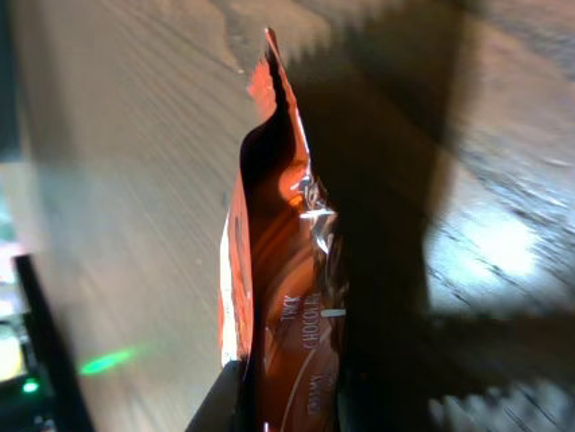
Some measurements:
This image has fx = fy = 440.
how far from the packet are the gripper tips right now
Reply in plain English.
From the end effector fingertips to the packet it is 0.032 metres.
